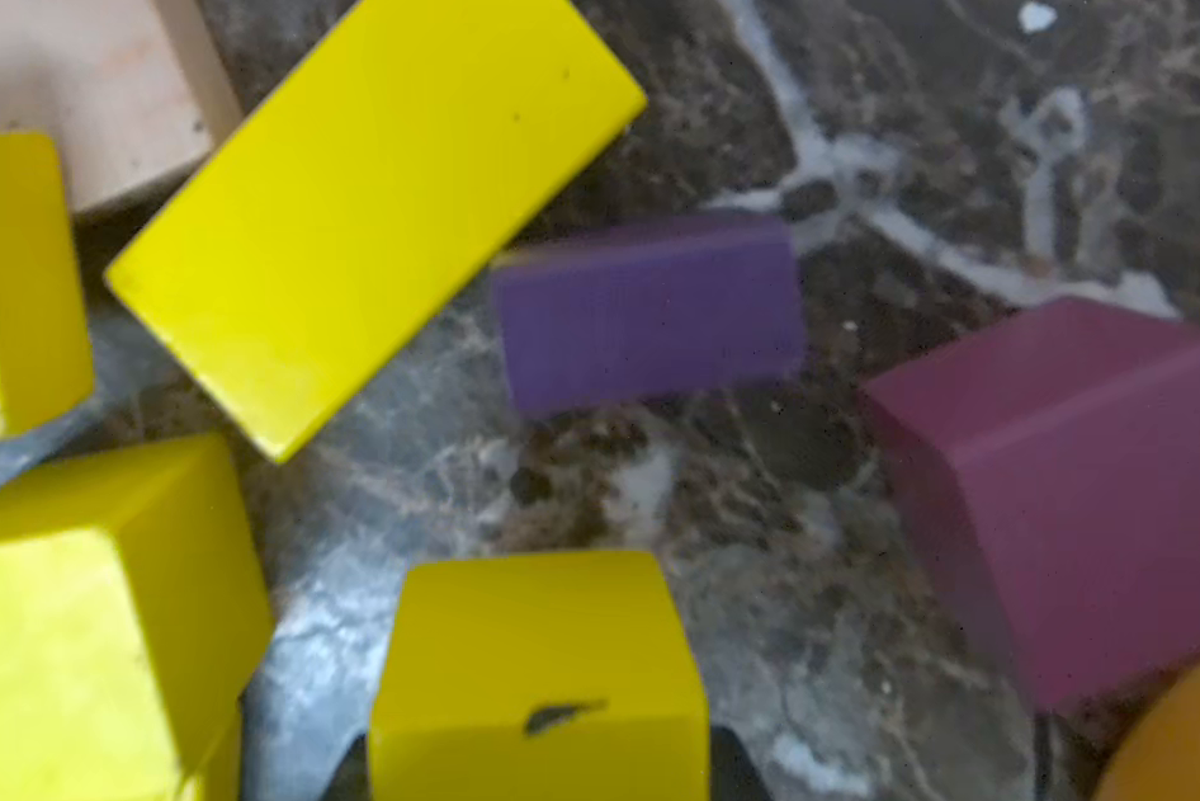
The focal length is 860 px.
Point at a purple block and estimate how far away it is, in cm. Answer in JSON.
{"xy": [1069, 437], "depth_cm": 8.6}
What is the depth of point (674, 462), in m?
0.118
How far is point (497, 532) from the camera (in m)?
0.120
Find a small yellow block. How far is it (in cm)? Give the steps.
Pixel: (461, 93)
Edges: (281, 82), (472, 276)
Size in the image = sqrt((472 - 281)**2 + (276 - 82)**2) = 272 px
Physical size ~ 3.0 cm
Distance = focal length * physical size / size in the image = 860 * 3.0 / 272 = 9.5 cm
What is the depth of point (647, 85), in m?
0.111
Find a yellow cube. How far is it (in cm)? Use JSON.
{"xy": [544, 712], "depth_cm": 7.4}
